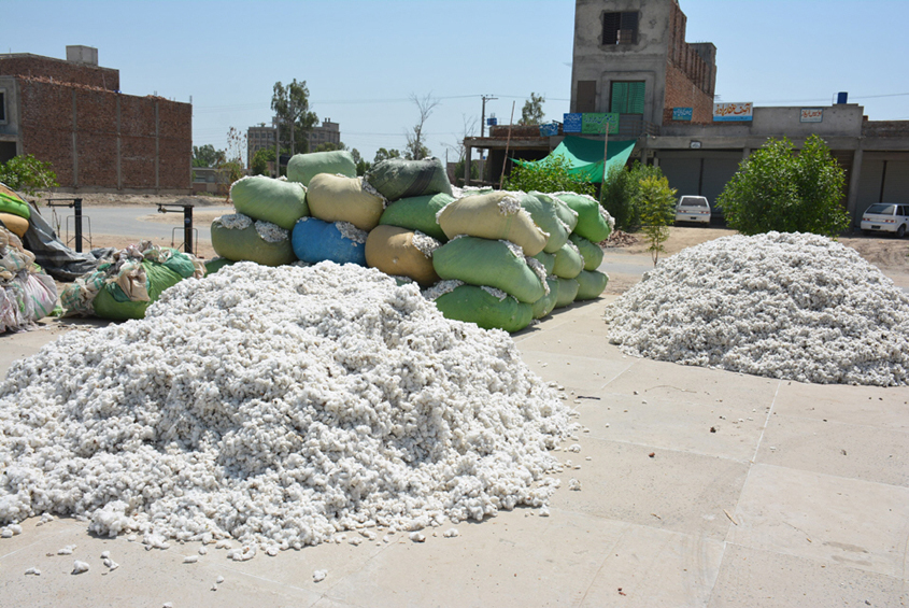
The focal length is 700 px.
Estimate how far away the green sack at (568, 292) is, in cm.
837.5
